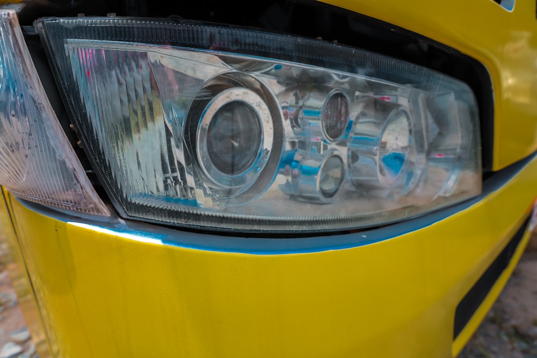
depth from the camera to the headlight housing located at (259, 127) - 787 mm
